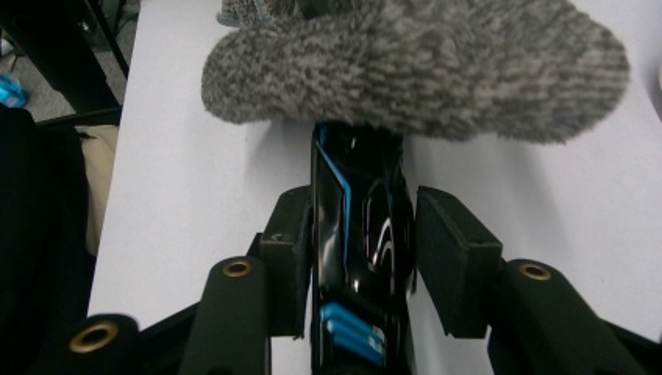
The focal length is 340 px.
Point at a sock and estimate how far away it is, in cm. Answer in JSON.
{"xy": [422, 71], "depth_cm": 7.8}
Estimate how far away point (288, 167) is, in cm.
16.5
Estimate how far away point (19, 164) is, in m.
0.22
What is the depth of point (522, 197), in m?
0.16
